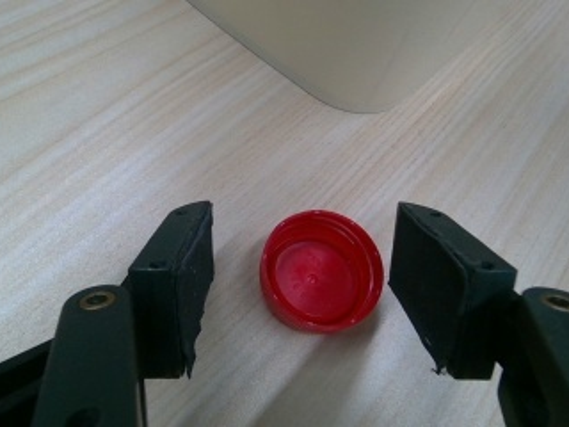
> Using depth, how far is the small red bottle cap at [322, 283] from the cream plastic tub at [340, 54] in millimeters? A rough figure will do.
73mm
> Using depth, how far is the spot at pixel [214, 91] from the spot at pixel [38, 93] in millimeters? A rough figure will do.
58mm
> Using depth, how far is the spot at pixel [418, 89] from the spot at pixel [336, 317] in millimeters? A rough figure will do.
103mm
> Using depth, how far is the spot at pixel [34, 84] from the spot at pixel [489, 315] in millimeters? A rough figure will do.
146mm
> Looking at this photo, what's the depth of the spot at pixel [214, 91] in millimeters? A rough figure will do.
138mm
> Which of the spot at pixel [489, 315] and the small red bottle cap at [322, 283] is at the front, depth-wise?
The spot at pixel [489, 315]
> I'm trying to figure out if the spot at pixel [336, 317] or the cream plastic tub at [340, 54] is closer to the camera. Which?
The spot at pixel [336, 317]
